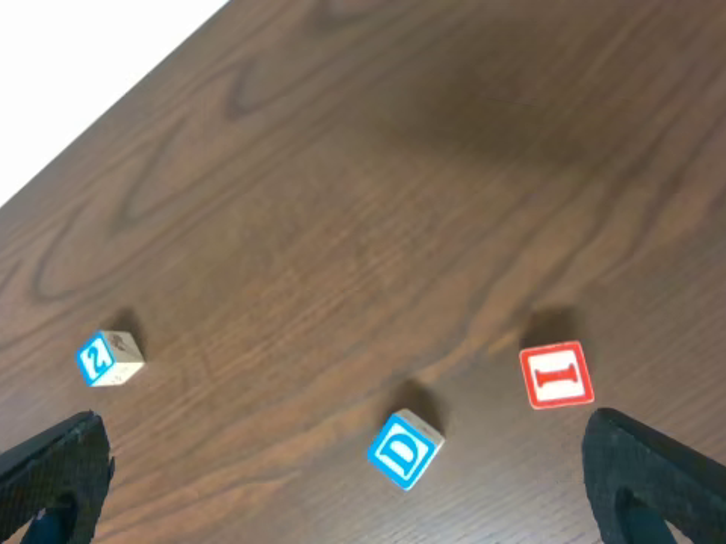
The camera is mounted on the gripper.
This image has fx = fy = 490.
depth to the spot at (283, 139):
0.358 m
less depth (the spot at (292, 296) vs the spot at (27, 259)):
The spot at (292, 296)
the spot at (577, 180) camera range:
0.291 m
the spot at (490, 52) depth value:
0.320 m
the spot at (456, 215) z distance from camera:
0.310 m
3D dist the spot at (283, 139) to the spot at (6, 363):
0.313 m
